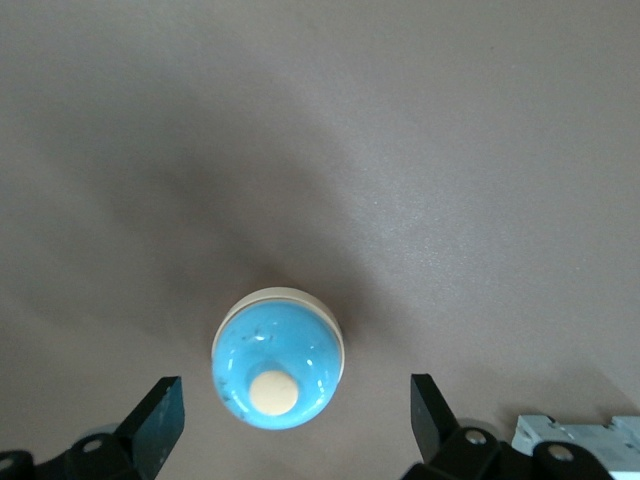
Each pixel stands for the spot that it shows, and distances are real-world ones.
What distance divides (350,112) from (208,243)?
9.1 centimetres

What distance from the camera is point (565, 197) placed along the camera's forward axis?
18.9 centimetres

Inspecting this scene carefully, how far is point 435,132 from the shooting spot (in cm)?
18.2

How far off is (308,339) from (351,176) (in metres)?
0.08

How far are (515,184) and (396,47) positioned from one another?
8.6cm

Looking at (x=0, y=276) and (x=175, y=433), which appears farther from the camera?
(x=0, y=276)

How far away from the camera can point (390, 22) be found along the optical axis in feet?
0.57

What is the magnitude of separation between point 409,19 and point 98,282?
0.629 feet

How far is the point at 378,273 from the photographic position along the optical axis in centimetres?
19.2

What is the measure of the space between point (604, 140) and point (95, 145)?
24.1 cm

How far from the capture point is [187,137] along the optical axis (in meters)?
0.18

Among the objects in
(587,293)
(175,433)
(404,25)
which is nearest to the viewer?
(175,433)

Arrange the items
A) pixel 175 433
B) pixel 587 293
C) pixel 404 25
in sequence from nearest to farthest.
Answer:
pixel 175 433
pixel 404 25
pixel 587 293

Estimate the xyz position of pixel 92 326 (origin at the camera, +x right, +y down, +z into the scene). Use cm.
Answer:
(-11.4, 4.2, 19.0)

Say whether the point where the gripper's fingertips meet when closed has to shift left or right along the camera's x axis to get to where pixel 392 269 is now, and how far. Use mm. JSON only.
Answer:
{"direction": "right", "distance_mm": 45}

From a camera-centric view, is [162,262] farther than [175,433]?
Yes

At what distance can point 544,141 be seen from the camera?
184mm

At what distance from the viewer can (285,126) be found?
0.589 ft

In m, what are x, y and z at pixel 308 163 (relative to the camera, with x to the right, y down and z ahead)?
(-0.006, -0.037, 0.182)

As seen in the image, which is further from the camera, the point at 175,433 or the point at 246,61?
the point at 246,61

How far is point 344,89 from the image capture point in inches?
7.00

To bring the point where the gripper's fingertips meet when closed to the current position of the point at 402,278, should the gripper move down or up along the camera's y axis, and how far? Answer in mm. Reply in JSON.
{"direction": "up", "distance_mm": 41}

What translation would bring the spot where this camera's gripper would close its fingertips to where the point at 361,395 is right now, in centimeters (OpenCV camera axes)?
(3.1, 2.1, 3.7)

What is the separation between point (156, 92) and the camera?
17.5 centimetres

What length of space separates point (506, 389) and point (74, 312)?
0.22m

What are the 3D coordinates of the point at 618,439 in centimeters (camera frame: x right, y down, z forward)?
(15.2, 10.2, 19.8)

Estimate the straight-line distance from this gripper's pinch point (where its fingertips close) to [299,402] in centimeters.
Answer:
0.8
